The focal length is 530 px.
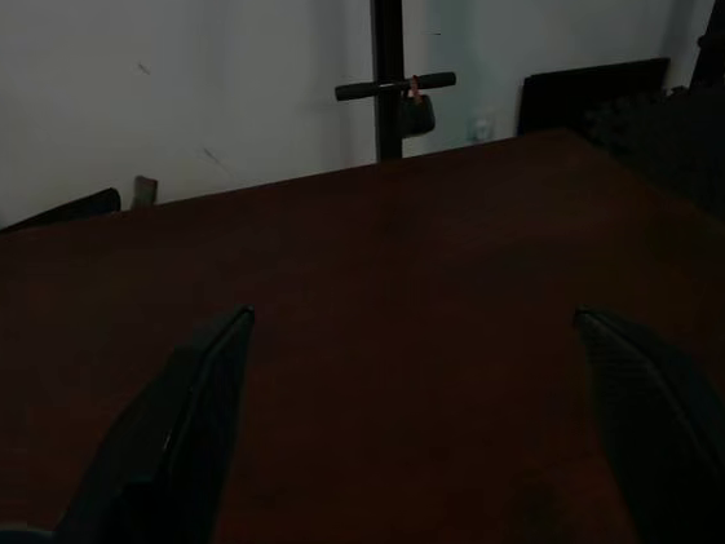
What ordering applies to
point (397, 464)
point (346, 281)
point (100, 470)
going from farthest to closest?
point (346, 281)
point (397, 464)
point (100, 470)

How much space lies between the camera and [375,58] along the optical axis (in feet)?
3.25

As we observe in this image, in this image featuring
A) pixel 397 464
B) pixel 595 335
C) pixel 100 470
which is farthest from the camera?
pixel 397 464

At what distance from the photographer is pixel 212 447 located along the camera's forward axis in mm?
79

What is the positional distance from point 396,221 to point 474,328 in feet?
0.44

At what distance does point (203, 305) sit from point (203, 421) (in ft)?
0.91

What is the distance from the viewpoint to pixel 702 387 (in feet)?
0.26

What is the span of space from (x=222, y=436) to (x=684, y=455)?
69 millimetres

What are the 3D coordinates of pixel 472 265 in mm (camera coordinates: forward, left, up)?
(353, -74, 4)

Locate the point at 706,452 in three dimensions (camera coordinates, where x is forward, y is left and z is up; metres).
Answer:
(0.070, -0.046, -0.024)

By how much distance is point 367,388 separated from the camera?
0.27m

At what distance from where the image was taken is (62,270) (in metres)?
0.39

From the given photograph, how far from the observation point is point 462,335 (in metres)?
0.30

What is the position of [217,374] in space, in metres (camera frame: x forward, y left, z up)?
(0.082, 0.023, -0.016)

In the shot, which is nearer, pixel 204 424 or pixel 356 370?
pixel 204 424

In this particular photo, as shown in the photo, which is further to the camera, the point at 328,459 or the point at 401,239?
the point at 401,239

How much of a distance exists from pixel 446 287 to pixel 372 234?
0.09 meters

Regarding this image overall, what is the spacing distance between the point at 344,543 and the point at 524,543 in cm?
7.0

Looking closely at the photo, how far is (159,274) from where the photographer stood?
0.38m

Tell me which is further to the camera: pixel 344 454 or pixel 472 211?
pixel 472 211

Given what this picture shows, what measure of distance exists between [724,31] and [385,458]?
54.76 inches

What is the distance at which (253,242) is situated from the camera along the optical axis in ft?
1.32

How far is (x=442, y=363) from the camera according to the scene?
11.11 inches
